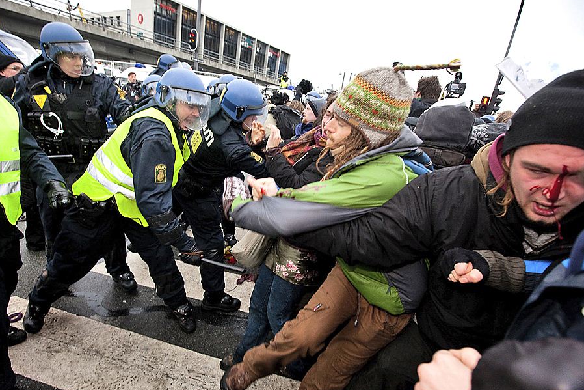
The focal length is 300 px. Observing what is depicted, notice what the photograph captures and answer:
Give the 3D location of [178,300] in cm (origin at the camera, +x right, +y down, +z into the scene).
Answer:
(-97, 91, 262)

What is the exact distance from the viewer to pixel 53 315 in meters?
2.64

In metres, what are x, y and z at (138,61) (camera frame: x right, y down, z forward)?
(-20.42, -17.81, 41.03)

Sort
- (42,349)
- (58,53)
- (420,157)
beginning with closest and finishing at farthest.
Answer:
(420,157) < (42,349) < (58,53)

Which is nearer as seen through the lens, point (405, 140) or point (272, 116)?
point (405, 140)

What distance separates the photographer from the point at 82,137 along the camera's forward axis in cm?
339

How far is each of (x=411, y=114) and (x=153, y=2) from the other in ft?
184

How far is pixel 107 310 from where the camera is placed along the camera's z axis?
279 centimetres

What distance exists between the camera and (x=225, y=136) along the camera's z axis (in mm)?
2631

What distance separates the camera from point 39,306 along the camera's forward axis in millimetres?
2419

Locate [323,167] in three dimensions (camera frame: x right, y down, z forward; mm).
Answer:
(200, -171, 1902)

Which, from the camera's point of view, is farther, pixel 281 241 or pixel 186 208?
pixel 186 208

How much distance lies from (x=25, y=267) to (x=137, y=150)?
2.42 metres

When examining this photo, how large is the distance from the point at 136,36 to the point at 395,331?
157 ft

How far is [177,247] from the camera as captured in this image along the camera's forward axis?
90.8 inches

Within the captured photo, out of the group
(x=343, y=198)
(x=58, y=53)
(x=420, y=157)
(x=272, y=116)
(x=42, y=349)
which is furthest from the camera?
(x=272, y=116)

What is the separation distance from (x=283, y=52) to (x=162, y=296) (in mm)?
80379

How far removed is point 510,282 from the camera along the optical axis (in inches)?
39.2

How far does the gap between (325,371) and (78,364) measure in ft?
5.98

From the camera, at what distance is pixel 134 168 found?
6.83 ft

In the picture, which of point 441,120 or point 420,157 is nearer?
point 420,157

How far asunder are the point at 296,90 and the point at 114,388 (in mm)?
7269

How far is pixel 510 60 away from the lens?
1683mm
